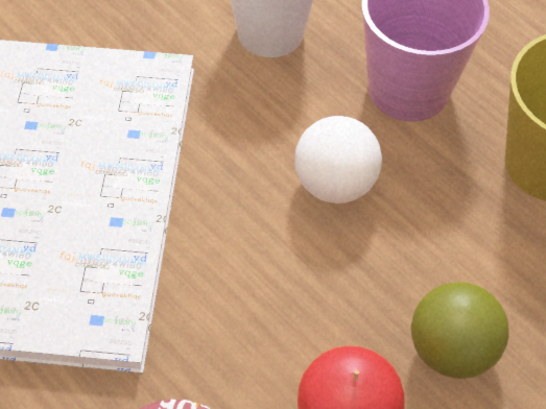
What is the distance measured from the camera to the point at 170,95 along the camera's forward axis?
0.749 meters

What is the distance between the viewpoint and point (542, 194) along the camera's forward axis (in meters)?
0.720

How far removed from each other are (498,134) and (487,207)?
0.062 meters

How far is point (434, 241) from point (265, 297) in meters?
0.118

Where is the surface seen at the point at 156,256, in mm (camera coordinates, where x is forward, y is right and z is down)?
(679, -74, 33)

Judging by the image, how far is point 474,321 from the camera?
2.016ft

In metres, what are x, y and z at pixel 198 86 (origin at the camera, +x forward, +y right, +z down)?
(0.774, -0.053, -0.085)

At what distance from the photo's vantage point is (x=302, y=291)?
26.98 inches

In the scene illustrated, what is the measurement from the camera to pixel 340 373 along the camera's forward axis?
0.596 metres

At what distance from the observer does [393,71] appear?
71.1cm

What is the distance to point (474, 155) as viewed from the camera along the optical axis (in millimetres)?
746

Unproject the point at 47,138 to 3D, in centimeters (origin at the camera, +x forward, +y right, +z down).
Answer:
(72.7, -15.2, -4.5)

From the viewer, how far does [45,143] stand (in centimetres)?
72.4

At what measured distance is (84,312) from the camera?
0.656 m
